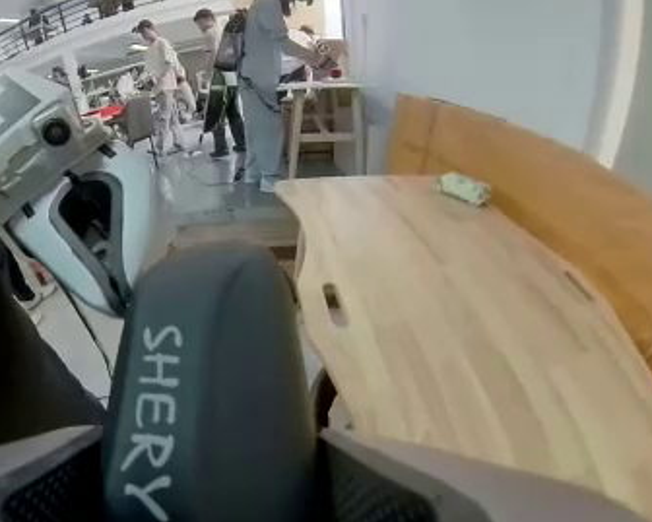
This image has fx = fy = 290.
Does the point at x=425, y=429 or the spot @ x=208, y=456 sit farther from the camera?
the point at x=425, y=429
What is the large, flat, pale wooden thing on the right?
A wooden tabletop
Give the depth of the hall @ x=260, y=39 relative to the camera. Roughly is fine.
around 1574 millimeters
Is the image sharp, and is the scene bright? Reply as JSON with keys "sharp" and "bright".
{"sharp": false, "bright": true}
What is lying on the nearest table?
A small pale green packet
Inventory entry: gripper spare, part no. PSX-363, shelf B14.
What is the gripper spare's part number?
The gripper spare's part number is PSX-363.
